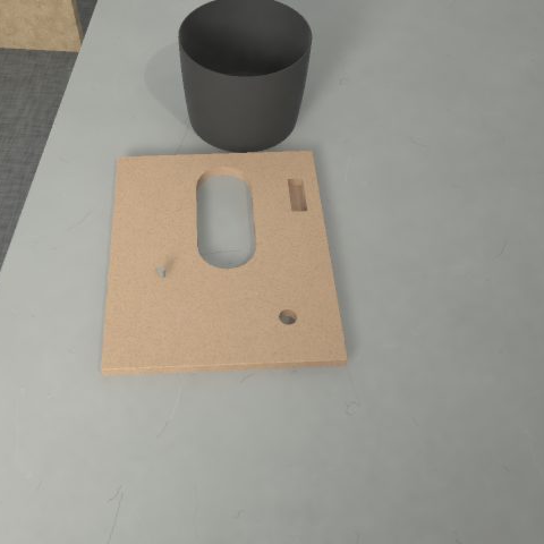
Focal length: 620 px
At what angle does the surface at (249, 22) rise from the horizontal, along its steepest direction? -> 89°
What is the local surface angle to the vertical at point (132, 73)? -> 90°
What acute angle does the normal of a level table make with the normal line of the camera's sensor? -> 35°
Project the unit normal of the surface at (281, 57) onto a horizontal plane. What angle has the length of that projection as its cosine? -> 4°
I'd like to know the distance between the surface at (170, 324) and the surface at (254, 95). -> 185 mm
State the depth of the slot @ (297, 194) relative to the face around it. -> 8 mm
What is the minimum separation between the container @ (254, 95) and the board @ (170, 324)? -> 8 mm
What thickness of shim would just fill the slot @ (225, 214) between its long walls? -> 43 mm
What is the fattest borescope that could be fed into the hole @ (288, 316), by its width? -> 12 mm
